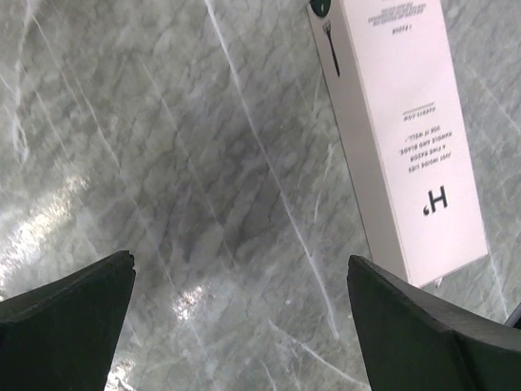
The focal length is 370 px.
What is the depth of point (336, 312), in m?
0.23
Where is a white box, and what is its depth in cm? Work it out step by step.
Pixel: (381, 39)
Edges: (342, 143), (462, 119)
Size in pixels = √((462 - 342)² + (143 - 119)²) = 122 px
Physical size ≈ 6.4 cm
Depth = focal length · physical size / size in pixels = 370 · 6.4 / 122 = 19.4 cm
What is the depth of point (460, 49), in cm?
23.5
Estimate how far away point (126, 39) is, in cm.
18.1
